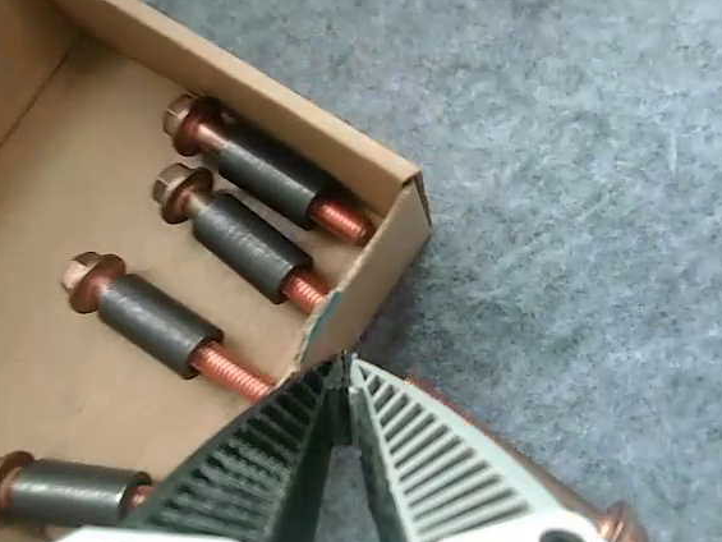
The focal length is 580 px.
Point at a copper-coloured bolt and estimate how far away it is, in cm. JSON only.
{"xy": [91, 276], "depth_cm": 17.5}
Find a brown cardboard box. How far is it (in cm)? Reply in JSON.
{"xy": [79, 68], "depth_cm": 21.2}
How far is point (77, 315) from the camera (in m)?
0.194
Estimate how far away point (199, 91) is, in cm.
19.0
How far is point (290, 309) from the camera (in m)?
0.181
